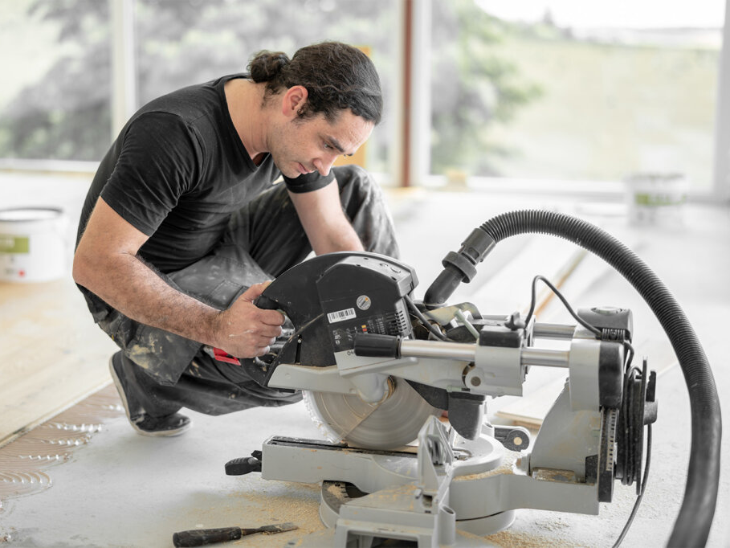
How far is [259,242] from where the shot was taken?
2251 millimetres

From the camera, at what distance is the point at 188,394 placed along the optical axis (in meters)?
1.96

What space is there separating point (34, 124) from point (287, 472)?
6463mm

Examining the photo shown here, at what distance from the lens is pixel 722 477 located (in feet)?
5.86

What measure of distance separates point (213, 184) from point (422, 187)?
4.37 m

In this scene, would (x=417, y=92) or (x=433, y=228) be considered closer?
(x=433, y=228)

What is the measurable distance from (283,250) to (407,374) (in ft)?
2.78

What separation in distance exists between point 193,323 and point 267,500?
0.40 metres

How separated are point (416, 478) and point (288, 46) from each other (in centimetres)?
562

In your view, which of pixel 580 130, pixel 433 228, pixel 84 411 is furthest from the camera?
pixel 580 130

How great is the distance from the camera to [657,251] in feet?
13.5

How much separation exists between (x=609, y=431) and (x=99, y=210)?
106 centimetres

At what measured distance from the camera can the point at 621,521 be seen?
162cm

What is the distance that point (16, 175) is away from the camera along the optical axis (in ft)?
21.2

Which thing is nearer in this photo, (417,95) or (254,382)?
(254,382)

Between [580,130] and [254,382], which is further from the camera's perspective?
[580,130]

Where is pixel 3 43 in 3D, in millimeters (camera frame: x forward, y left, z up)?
(7240, 3148, 2004)

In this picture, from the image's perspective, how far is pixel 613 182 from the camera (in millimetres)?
5981

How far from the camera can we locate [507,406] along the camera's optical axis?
7.01ft

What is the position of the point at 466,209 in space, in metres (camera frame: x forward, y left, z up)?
(5.25, -0.65, 0.41)

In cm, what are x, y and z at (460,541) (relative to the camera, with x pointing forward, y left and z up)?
(151, -17, -49)

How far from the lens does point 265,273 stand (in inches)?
86.8

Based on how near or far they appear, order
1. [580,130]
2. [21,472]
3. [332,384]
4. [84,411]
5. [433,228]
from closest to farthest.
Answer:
[332,384]
[21,472]
[84,411]
[433,228]
[580,130]
